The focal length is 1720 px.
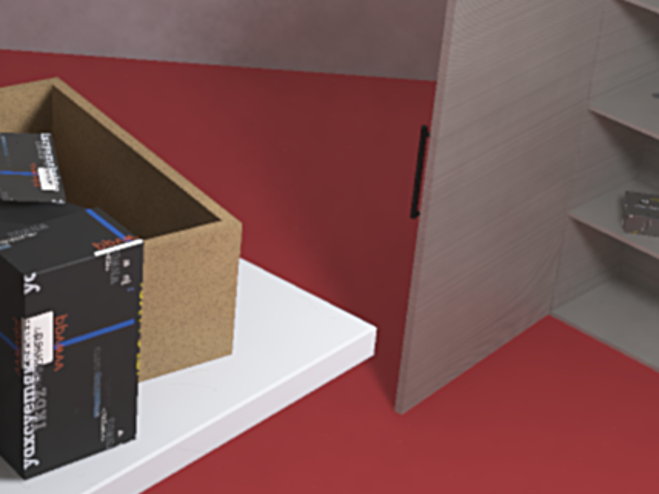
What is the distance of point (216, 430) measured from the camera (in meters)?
1.310

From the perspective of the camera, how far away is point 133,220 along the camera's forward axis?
1450 mm

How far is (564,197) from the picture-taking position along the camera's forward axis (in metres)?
2.924

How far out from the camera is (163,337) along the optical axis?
133.1 cm

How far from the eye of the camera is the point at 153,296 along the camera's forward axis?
1.305m

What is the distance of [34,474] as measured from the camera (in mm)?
1220

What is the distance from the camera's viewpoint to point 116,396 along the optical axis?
123.8 cm

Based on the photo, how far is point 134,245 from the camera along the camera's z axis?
3.888 feet
